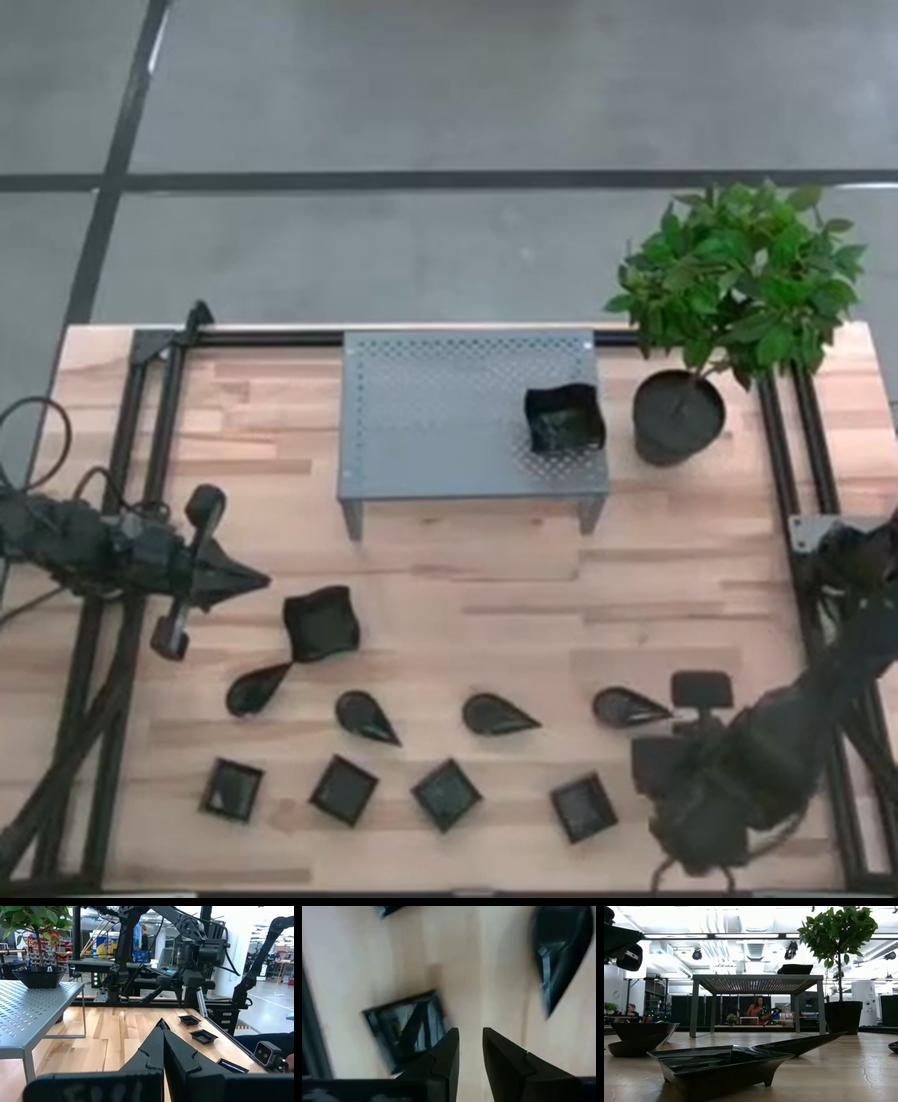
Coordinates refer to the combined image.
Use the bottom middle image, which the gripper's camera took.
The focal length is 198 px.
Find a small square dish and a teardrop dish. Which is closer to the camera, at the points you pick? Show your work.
Small square dish: pixel (406, 1030), depth ~ 16.6 cm
Teardrop dish: pixel (561, 948), depth ~ 14.6 cm
Compare the depths: 14.6 < 16.6
Answer: teardrop dish
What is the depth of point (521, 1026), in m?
0.18
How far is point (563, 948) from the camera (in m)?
0.15
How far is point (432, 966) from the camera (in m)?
0.16
